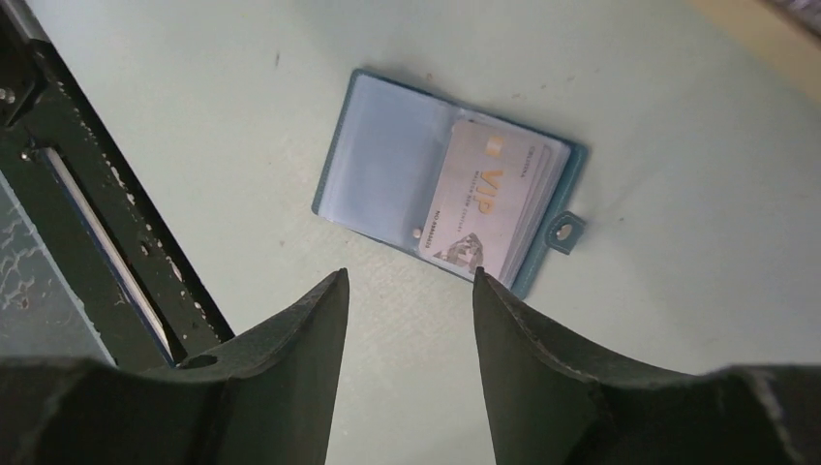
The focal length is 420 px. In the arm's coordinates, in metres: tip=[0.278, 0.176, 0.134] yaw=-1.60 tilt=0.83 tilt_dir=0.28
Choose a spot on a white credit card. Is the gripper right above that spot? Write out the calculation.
White credit card: at (494, 155)
Spot straight below the gripper: (468, 240)
Offset right in the picture ~ 0.015 m
Offset up in the picture ~ 0.050 m
Picture right, in the arm's axes = (cos(yaw), sin(yaw)) = (cos(-1.60), sin(-1.60)) = (-0.029, -1.000)
Picture up, in the arm's axes = (-sin(yaw), cos(yaw)) = (1.000, -0.029)
Move = offset right * picture right + offset up * picture up = 0.015 * (-0.029, -1.000) + 0.050 * (1.000, -0.029) = (0.050, -0.016) m
Target = tip + move = (0.278, 0.176) + (0.050, -0.016) = (0.328, 0.160) m
Distance to move = sqrt(0.050**2 + (-0.016)**2) = 0.052 m
Lined up (within 0.02 m)? 0.052 >= 0.02, so no
